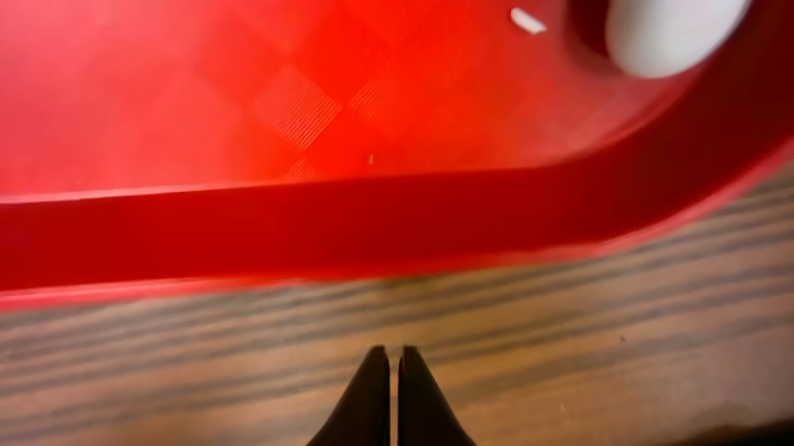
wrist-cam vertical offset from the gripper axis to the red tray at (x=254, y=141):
0.05 m up.
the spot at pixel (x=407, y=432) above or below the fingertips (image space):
Below.
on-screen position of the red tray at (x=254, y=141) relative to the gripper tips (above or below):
Above.
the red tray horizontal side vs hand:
Left.
